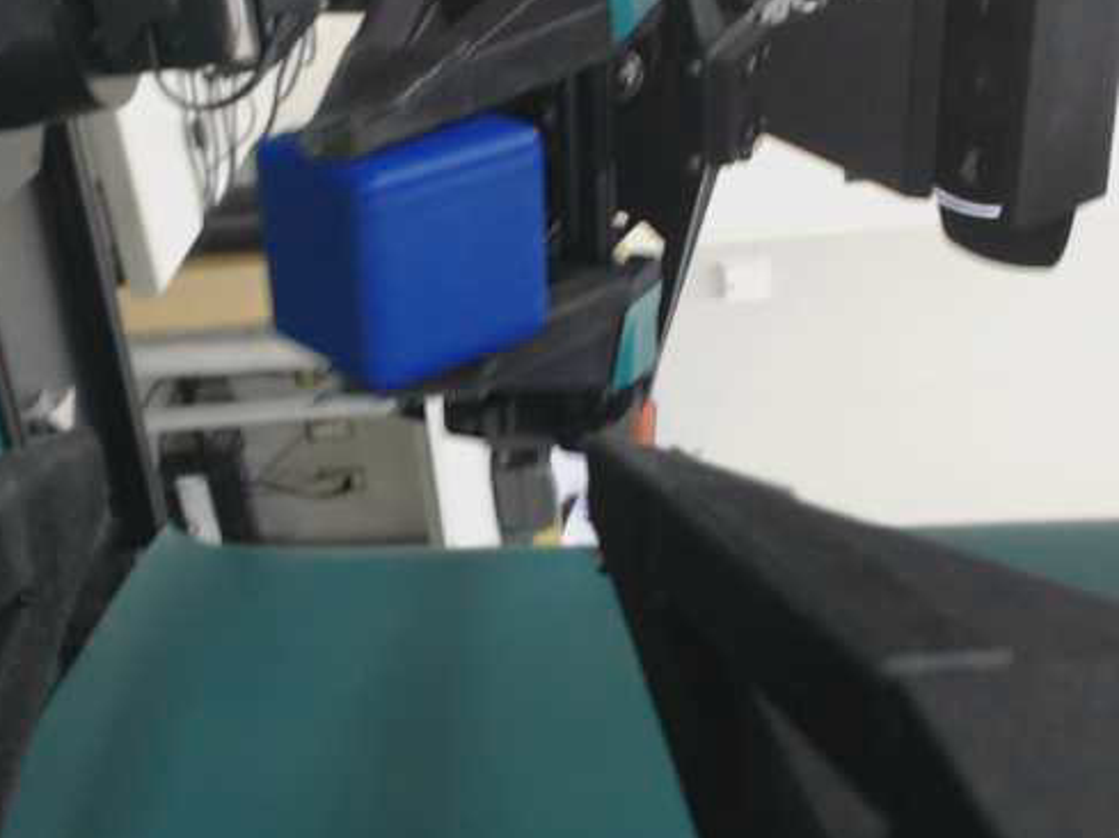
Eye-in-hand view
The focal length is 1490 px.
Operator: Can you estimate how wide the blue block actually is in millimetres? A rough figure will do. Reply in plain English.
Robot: I'd say 50mm.
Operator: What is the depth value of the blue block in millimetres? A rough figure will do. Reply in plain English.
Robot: It's roughly 249mm from the lens.
